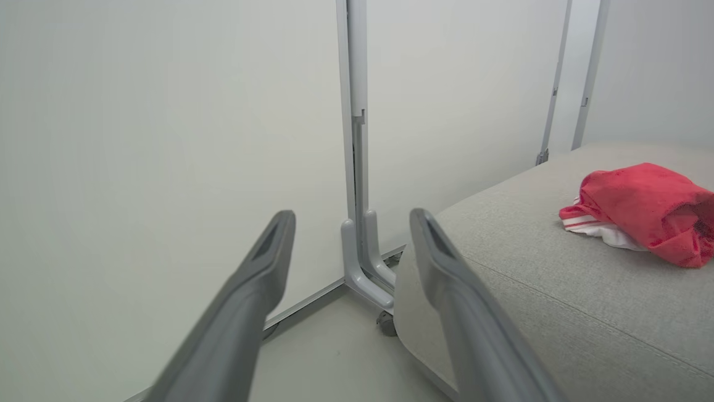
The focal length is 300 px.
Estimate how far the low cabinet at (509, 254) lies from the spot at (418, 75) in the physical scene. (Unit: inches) I'd need a view that shows the low cabinet, and this one doesn't.
For this image, determine the depth of the spot at (455, 57). (Unit: inches) 33.1 in.
